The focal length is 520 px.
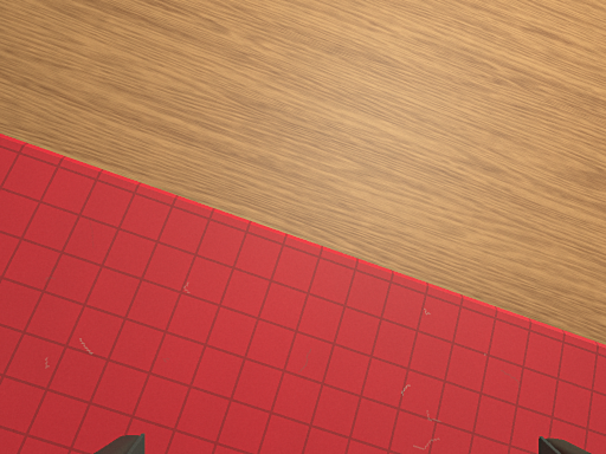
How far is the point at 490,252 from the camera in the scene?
4.015 ft

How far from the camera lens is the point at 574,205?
129.6 cm

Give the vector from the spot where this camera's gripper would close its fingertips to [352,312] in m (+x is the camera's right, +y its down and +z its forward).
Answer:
(0.010, -0.019, 0.080)

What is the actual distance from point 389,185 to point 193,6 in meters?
0.64

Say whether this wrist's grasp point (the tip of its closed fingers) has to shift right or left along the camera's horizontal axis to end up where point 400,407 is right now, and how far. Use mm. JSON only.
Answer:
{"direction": "right", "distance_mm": 28}

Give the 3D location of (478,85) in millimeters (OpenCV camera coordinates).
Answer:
(451, -363, 1346)

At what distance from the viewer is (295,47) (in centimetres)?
128.8

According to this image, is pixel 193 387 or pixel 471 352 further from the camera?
pixel 471 352

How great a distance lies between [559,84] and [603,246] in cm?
44.2

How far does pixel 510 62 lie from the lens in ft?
4.54

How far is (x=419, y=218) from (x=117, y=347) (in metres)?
1.09

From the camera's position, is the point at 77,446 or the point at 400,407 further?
the point at 400,407

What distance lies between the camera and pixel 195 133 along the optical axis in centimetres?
118.5

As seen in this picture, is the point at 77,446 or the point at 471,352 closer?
the point at 77,446

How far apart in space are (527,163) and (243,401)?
1277 mm

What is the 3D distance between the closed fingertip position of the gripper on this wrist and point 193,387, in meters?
0.08

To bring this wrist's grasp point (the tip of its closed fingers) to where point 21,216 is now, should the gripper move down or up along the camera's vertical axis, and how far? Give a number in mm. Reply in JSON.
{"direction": "up", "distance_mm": 56}

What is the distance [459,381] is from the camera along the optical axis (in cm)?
20.5

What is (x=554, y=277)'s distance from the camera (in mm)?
1233

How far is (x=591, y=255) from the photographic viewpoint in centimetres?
126.5

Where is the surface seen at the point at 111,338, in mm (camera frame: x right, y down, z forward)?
(-69, 40, 188)

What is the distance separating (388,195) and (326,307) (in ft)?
3.41

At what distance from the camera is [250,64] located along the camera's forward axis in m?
1.25

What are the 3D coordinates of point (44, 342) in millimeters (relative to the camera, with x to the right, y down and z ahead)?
(-91, 41, 184)

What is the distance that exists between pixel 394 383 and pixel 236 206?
977mm
